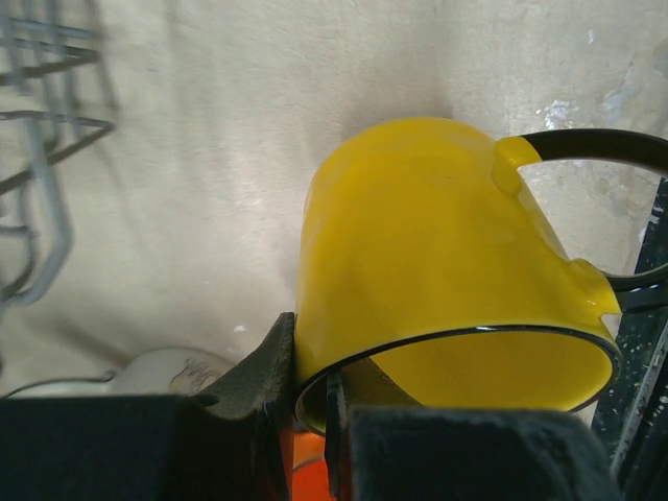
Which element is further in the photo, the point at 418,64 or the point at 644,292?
the point at 418,64

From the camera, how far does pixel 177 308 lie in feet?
0.819

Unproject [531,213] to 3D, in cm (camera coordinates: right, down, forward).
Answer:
(5.3, -1.1, 11.2)

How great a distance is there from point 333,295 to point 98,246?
18.4 centimetres

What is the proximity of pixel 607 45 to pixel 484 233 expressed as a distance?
125 mm

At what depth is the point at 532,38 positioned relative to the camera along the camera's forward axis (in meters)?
0.162

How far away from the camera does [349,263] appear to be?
0.104 meters

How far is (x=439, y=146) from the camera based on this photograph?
0.403ft

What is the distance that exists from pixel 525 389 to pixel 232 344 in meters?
0.186

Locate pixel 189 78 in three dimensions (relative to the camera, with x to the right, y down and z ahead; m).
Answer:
(-0.065, -0.076, 0.175)

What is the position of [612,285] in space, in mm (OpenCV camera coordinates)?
(68, 8, 100)

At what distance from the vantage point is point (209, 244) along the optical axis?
0.223 meters

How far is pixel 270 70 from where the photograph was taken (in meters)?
0.173

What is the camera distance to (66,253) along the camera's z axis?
0.756 ft

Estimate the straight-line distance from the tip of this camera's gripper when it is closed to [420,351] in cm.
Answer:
4.2

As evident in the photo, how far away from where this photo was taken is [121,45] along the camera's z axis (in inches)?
6.66

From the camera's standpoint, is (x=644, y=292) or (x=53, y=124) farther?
(x=53, y=124)

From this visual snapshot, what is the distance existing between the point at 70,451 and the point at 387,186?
97 mm

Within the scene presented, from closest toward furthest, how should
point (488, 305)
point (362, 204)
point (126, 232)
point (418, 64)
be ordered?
point (488, 305) < point (362, 204) < point (418, 64) < point (126, 232)

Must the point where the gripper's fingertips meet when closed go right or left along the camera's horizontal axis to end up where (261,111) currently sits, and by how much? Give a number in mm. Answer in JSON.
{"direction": "left", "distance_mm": 27}

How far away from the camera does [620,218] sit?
0.204 m

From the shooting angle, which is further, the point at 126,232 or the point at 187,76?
the point at 126,232

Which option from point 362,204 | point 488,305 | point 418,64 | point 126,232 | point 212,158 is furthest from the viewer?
point 126,232

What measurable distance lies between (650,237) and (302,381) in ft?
0.693

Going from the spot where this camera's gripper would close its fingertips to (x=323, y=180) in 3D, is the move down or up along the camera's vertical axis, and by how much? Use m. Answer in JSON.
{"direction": "up", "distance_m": 0.050}

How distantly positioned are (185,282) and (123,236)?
4.2 cm

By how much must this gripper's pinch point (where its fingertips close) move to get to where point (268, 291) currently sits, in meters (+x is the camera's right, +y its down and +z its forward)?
(-0.033, -0.003, 0.091)
